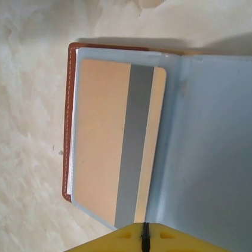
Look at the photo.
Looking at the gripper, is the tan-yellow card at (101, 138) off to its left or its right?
left
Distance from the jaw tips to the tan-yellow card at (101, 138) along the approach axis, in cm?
4.6 cm
